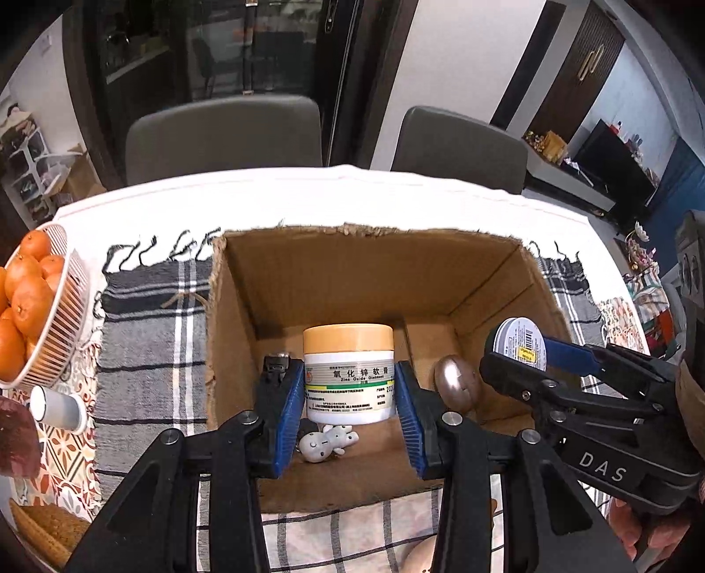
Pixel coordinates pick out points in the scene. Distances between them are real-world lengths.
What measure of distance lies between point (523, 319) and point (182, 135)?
0.524 meters

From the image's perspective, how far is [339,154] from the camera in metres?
1.394

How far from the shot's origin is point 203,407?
225 millimetres

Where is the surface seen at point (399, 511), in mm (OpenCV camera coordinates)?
(50, 212, 207)

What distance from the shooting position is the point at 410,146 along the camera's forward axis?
463 millimetres

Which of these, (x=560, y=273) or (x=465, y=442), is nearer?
(x=465, y=442)

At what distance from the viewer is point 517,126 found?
1.910 metres

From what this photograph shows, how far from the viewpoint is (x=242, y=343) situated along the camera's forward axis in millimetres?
183

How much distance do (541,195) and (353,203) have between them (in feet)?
8.743

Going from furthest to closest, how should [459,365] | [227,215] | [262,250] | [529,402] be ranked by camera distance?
1. [227,215]
2. [459,365]
3. [262,250]
4. [529,402]

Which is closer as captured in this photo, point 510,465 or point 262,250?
point 510,465

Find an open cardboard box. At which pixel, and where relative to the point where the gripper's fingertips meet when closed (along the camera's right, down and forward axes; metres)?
(335,286), offset (-0.011, -0.045, 0.083)

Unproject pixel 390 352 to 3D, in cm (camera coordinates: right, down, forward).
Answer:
(1.7, 2.2, 11.4)

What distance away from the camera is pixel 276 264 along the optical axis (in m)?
0.175

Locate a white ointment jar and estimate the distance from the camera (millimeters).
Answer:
(350, 374), 103 millimeters

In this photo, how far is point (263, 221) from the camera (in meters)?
0.348

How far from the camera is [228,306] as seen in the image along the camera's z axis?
149mm

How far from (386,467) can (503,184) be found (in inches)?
25.90

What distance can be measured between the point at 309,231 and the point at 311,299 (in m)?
0.081

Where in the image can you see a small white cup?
(57,407)
